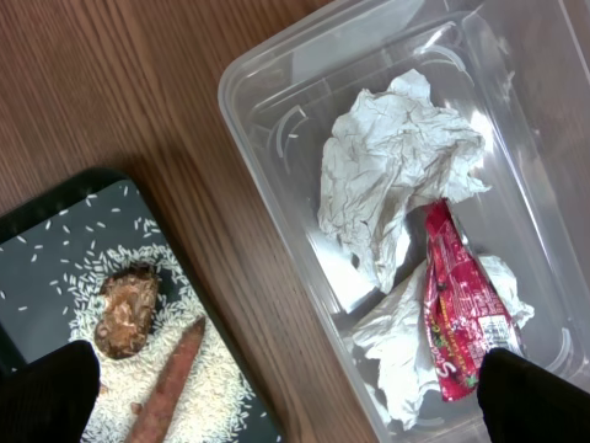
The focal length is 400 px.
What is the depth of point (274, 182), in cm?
29.5
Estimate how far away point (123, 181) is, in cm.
28.9
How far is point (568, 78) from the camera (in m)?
0.222
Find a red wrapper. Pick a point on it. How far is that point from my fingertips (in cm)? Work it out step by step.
Where the fingertips would meet: pixel (286, 363), depth ≈ 9.5 cm
Red wrapper: pixel (470, 326), depth ≈ 27.2 cm
Forward = object depth - fingertip depth = 27.2 - 9.5 = 17.7 cm
Right of the fingertips ≈ 12.4 cm
Down from the fingertips ≈ 3.7 cm
Total distance = sqrt(forward^2 + right^2 + down^2) = sqrt(17.7^2 + 12.4^2 + 3.7^2) = 21.9 cm
